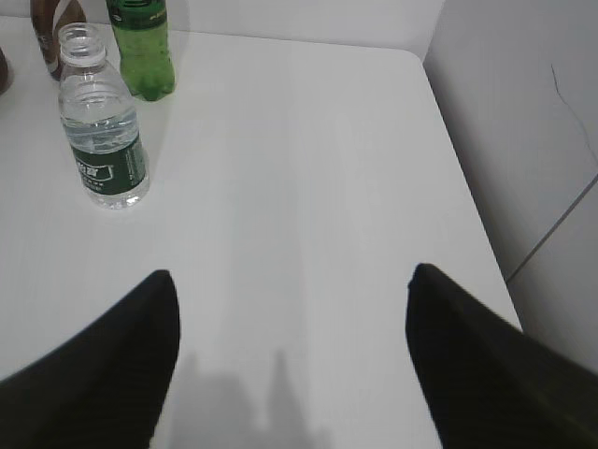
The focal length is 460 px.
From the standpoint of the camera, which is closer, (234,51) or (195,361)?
(195,361)

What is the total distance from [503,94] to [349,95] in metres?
0.177

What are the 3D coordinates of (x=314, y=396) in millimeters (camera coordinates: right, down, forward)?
(10, 140, 342)

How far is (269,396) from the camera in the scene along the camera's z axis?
33.9 centimetres

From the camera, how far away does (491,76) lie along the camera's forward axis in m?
0.523

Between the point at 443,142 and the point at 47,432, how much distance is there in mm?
532

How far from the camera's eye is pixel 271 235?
1.414 feet

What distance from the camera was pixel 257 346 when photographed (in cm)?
36.2

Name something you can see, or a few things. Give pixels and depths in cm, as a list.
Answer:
- cestbon [100, 122]: 35.9 cm

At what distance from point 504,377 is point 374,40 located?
0.654m

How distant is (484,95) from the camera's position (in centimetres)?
53.7

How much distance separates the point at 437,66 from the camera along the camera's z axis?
2.184ft

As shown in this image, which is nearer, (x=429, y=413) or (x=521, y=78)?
(x=429, y=413)

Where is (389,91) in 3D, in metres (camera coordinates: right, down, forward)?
(0.114, -0.150, 0.593)

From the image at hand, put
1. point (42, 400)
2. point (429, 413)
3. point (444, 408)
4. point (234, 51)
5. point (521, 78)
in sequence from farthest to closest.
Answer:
point (234, 51) > point (521, 78) > point (429, 413) > point (444, 408) > point (42, 400)

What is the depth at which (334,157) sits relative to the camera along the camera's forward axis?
0.505m

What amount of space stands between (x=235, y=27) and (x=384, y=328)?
458 millimetres

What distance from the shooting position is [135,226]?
16.60 inches
